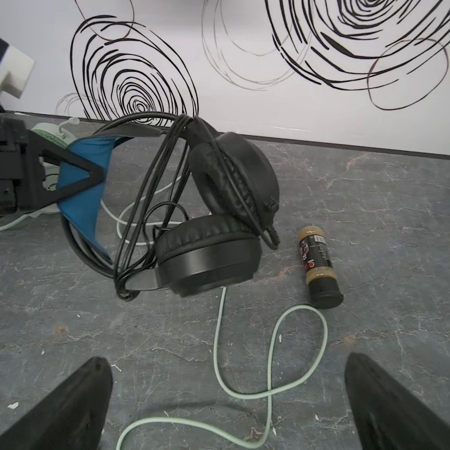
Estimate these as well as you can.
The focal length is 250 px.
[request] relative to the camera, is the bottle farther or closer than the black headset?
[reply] farther
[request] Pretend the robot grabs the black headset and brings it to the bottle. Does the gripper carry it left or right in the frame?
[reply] right
